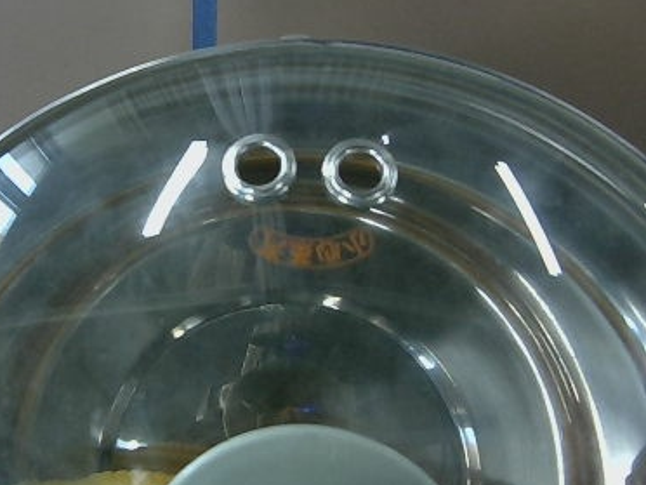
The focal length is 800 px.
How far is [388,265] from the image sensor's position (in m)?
0.259

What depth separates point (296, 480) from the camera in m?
0.155

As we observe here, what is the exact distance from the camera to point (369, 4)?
33.3cm

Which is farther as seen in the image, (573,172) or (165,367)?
(165,367)

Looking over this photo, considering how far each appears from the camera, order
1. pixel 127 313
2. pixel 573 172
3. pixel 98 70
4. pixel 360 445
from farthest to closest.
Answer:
pixel 98 70, pixel 127 313, pixel 573 172, pixel 360 445

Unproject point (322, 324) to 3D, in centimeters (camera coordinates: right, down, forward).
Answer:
(0.0, 2.8, 27.2)

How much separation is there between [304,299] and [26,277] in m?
0.090

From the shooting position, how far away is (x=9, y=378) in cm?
24.0

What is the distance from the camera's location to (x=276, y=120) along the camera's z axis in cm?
22.7

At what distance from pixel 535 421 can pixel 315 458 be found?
0.418ft

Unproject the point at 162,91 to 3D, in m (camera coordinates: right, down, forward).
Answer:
(-0.044, -0.041, 0.216)

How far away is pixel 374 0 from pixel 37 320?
0.188 m

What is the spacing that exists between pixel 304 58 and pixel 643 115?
0.178m

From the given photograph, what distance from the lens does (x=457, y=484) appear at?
10.85 inches

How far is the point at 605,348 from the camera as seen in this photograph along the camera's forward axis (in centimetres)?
23.6

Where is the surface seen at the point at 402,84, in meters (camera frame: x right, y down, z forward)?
(0.021, -0.042, 0.219)

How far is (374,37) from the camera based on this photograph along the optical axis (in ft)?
1.089

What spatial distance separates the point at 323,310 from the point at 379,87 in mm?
83

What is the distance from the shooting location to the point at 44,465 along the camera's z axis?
248 millimetres

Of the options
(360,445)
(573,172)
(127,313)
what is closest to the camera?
(360,445)

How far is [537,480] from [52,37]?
25.1cm

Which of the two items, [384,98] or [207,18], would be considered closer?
[384,98]
